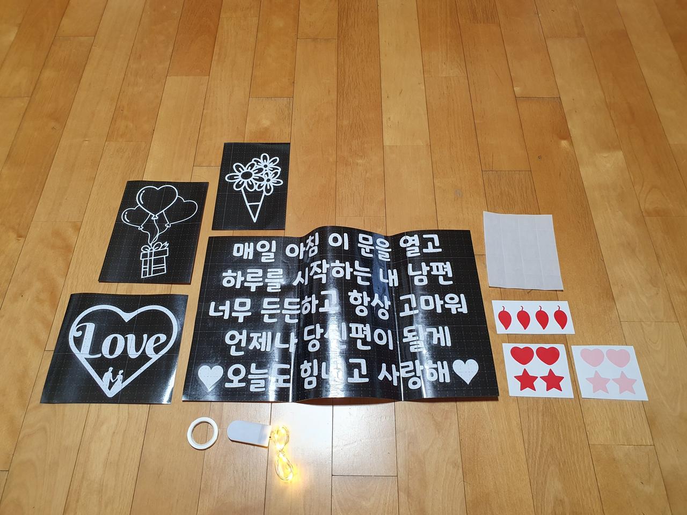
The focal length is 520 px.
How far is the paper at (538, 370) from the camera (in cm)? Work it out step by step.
Endpoints: (505, 369), (569, 369)
Actual size ≈ 8.0 cm
Size in pixels = 569 - 505 = 64 px
Depth = focal length · actual size / size in pixels = 520 · 8.0 / 64 = 65.0 cm
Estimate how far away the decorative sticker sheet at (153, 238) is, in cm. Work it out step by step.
Endpoints: (99, 280), (207, 183)
Actual size ≈ 21.1 cm
Size in pixels = √((207 - 99)² + (280 - 183)²) = 145 px
Depth = focal length · actual size / size in pixels = 520 · 21.1 / 145 = 75.7 cm
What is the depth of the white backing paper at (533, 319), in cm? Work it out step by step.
Endpoints: (494, 317), (572, 318)
Actual size ≈ 10.2 cm
Size in pixels = √((572 - 494)² + (318 - 317)²) = 78 px
Depth = focal length · actual size / size in pixels = 520 · 10.2 / 78 = 68.0 cm
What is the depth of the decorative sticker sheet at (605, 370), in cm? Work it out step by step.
Endpoints: (571, 346), (647, 399)
Actual size ≈ 11.6 cm
Size in pixels = √((647 - 571)² + (399 - 346)²) = 93 px
Depth = focal length · actual size / size in pixels = 520 · 11.6 / 93 = 64.9 cm
